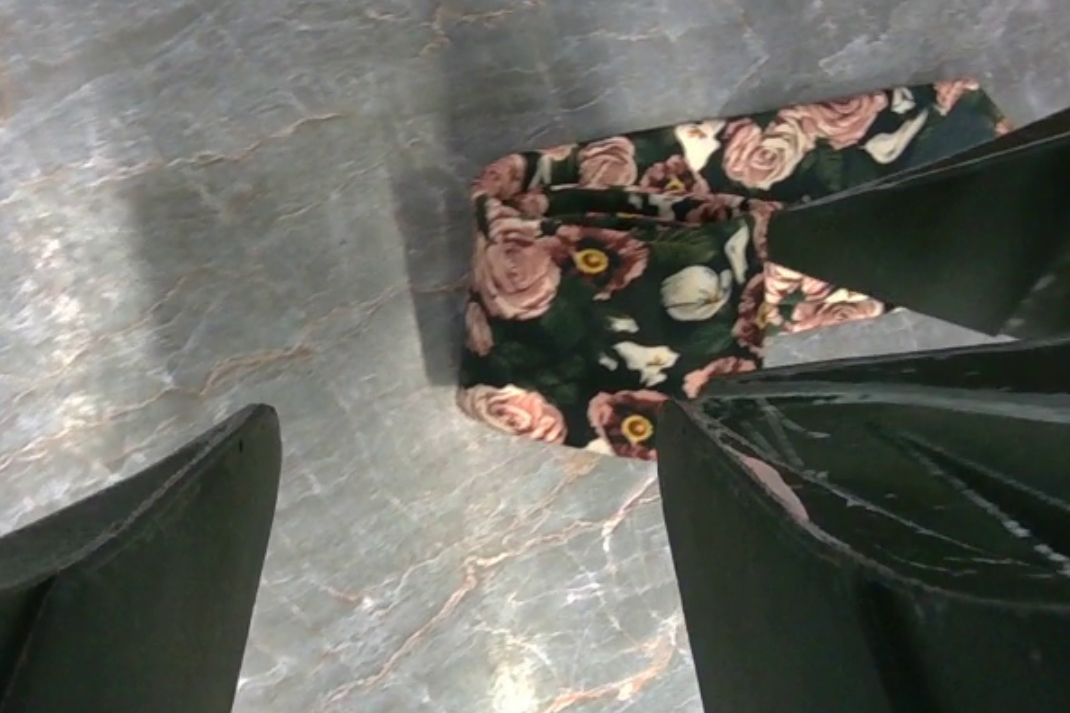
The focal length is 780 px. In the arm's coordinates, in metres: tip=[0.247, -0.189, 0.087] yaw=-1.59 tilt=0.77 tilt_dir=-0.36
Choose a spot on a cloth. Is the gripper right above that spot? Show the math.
Cloth: pixel (629, 296)
Spot straight below the gripper: (382, 345)
Error right in the image ≈ 0.042 m
Error up in the image ≈ 0.020 m
Image right, in the arm's axes = (cos(yaw), sin(yaw)) = (cos(-1.59), sin(-1.59)) = (-0.019, -1.000)
Image up, in the arm's axes = (-sin(yaw), cos(yaw)) = (1.000, -0.019)
Move = error right · image right + error up · image up = 0.042 · (-0.019, -1.000) + 0.020 · (1.000, -0.019) = (0.019, -0.042) m
Goal = tip + move = (0.247, -0.189) + (0.019, -0.042) = (0.266, -0.231) m
Length of the move = √(0.019² + (-0.042)²) = 0.046 m
Lined up (within 0.02 m)? 0.046 ≥ 0.02, so no
